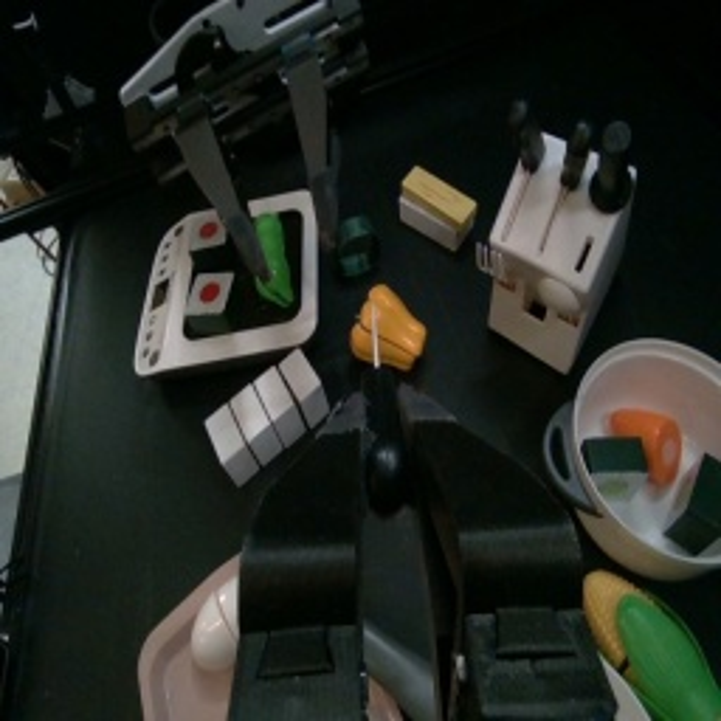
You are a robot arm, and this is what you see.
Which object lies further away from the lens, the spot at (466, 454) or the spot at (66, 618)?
The spot at (66, 618).

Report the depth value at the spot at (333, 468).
95 mm.

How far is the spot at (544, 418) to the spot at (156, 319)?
348 mm.

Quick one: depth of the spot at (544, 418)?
346 mm.

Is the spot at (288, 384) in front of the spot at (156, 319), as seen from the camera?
Yes.

